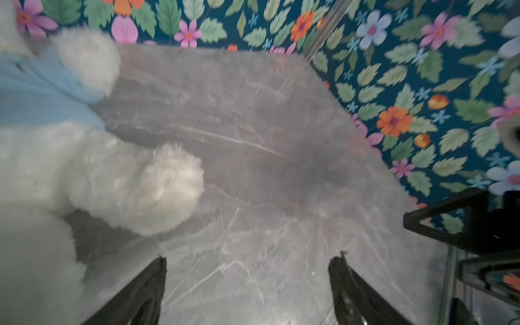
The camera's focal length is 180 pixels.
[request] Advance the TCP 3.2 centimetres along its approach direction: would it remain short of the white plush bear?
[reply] Yes
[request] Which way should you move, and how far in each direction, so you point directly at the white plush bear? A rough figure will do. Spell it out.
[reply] Left by fourteen centimetres, up by two centimetres
